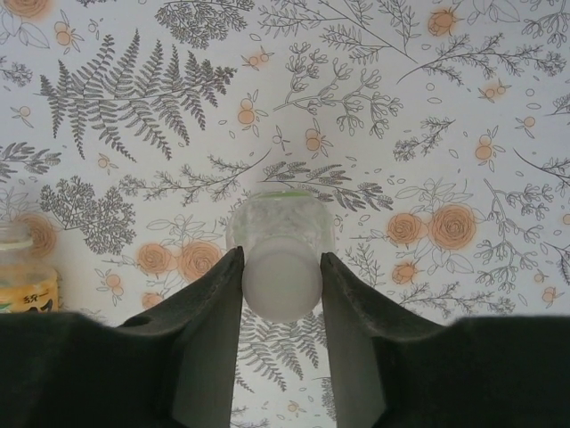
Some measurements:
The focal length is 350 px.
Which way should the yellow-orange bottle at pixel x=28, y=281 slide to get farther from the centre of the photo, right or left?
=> Left
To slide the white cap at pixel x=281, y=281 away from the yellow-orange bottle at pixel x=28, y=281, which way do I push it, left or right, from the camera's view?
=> Right
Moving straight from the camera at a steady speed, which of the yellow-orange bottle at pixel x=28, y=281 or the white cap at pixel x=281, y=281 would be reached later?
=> The yellow-orange bottle
